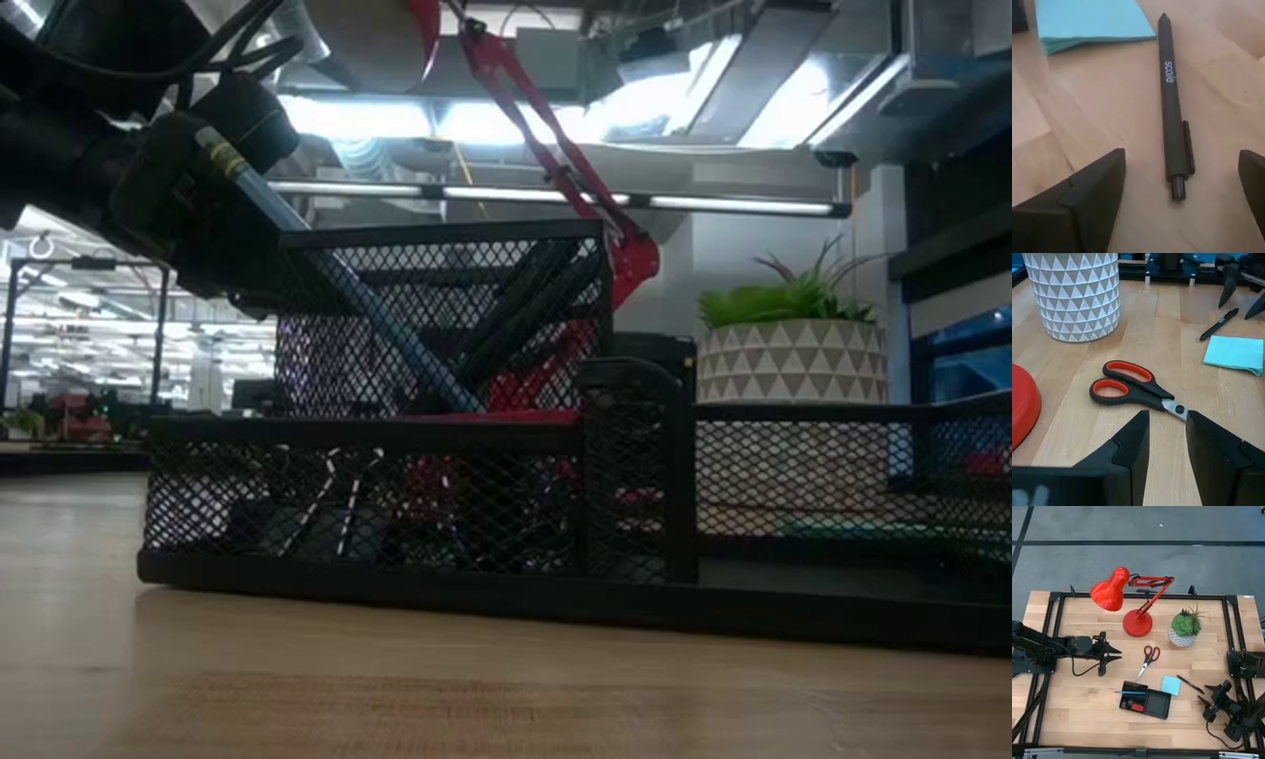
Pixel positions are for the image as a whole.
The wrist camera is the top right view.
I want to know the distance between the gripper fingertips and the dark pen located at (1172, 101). Around 34 millimetres
